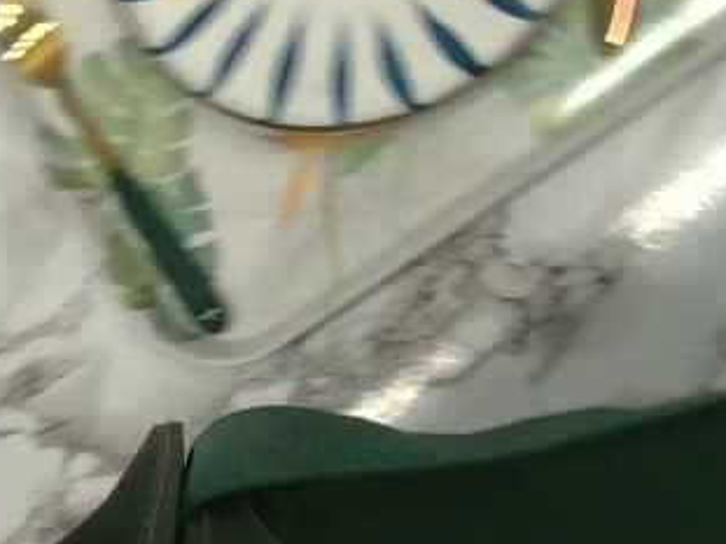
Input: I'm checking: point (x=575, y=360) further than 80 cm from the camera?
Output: no
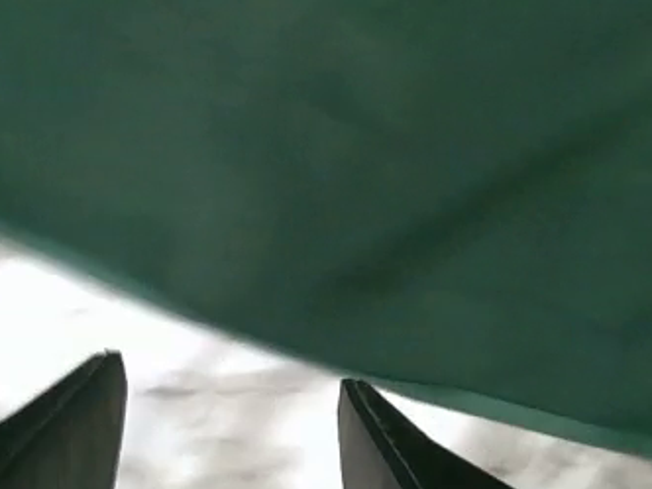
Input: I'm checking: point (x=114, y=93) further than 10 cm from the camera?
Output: yes
